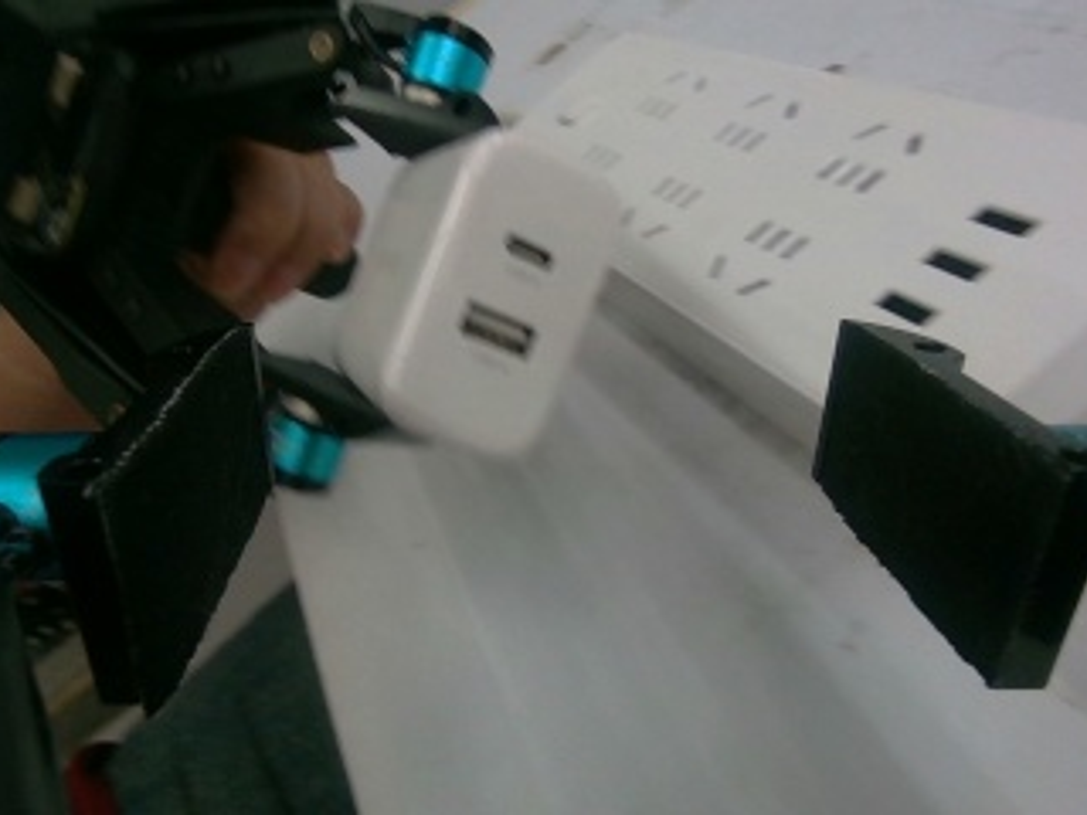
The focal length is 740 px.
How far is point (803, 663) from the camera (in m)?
0.156
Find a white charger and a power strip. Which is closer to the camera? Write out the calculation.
White charger: at (497, 219), depth ≈ 11.8 cm
Power strip: at (837, 195), depth ≈ 18.7 cm
Compare the depths: 11.8 < 18.7
Answer: white charger
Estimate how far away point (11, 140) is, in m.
0.161
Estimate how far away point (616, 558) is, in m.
0.194
